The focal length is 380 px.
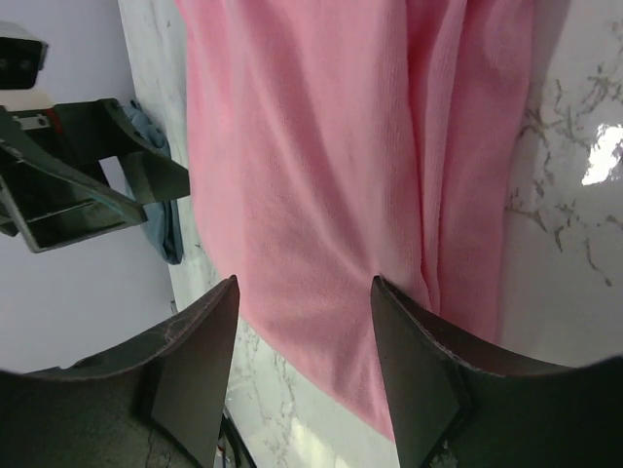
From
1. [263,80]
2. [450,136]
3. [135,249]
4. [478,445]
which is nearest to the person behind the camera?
[478,445]

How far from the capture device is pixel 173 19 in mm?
356

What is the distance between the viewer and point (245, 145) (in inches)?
6.72

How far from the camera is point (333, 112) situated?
0.452 feet

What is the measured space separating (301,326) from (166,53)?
36.3 cm

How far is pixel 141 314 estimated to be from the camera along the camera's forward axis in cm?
86.4

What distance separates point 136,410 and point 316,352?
0.113 meters

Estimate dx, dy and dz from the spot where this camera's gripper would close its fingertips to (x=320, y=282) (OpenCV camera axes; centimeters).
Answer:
(0.7, -0.1, 1.2)

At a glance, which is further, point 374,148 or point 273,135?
point 273,135

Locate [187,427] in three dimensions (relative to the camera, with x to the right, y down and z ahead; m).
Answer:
(-0.028, 0.044, 0.087)

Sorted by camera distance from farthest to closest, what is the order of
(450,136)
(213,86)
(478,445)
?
(213,86), (450,136), (478,445)

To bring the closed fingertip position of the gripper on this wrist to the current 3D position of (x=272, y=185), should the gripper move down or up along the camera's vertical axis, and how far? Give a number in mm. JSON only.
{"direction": "up", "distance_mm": 42}

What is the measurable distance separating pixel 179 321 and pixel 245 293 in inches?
3.59

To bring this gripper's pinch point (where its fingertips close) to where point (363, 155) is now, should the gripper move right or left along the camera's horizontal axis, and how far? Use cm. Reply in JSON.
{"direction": "right", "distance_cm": 1.9}

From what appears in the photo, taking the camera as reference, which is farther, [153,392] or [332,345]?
[332,345]

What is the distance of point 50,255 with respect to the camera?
713 mm

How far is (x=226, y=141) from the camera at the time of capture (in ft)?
0.654

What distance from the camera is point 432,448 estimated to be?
0.080m

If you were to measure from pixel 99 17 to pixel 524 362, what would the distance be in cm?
76.5

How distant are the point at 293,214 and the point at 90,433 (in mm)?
117

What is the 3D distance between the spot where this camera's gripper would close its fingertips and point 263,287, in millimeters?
38

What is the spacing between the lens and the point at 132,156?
1.106 feet

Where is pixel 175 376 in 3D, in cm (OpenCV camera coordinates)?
(-2.8, 3.0, 7.9)

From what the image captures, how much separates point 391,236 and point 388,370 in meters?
0.043

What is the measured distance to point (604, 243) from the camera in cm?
9.4

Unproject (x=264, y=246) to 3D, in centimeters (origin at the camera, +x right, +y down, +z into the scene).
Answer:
(-2.1, 0.5, 17.6)

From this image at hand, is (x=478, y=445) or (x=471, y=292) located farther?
(x=471, y=292)
